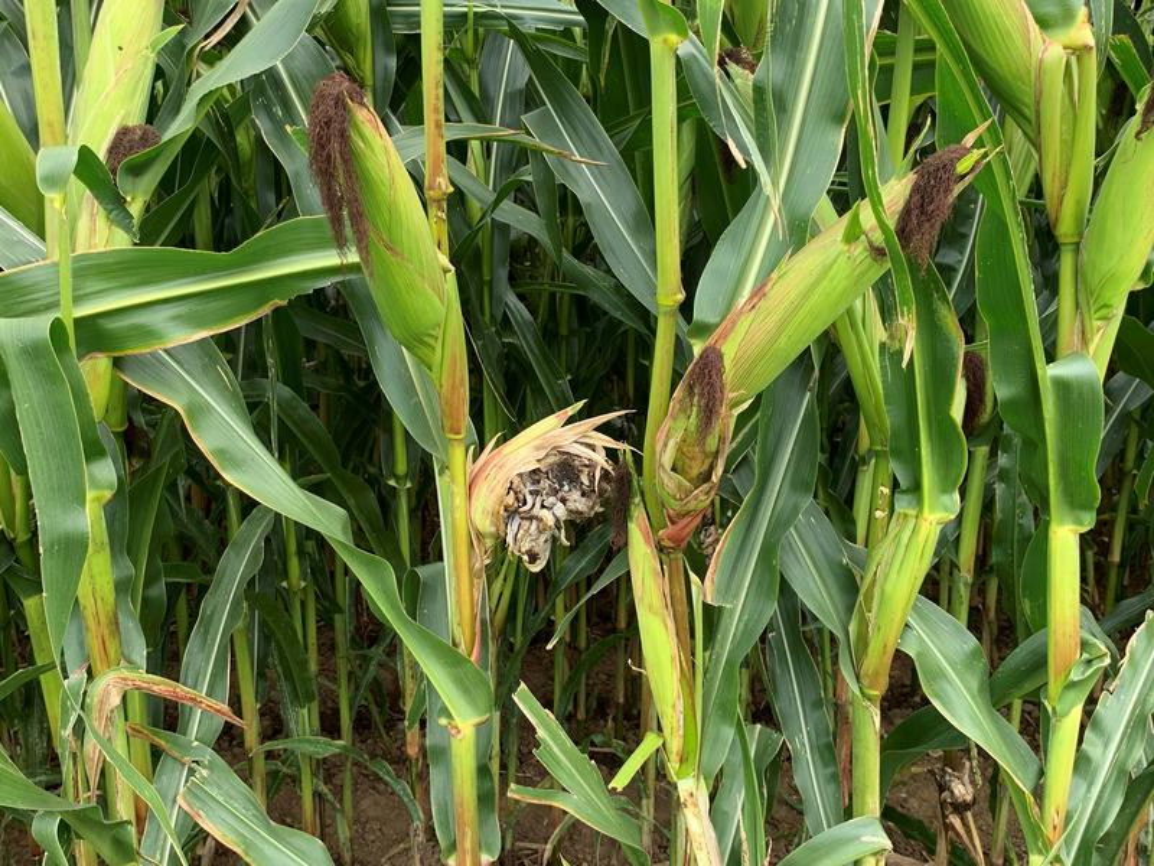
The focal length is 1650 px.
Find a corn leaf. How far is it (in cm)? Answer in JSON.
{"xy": [756, 549], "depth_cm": 119.8}
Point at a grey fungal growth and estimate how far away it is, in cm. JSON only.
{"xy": [551, 504], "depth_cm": 110.0}
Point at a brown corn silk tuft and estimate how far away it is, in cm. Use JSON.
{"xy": [338, 158], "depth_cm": 97.7}
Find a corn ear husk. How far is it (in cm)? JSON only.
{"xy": [659, 641], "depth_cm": 112.5}
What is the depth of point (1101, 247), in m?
1.069
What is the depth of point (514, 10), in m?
1.376
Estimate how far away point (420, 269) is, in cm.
102.6
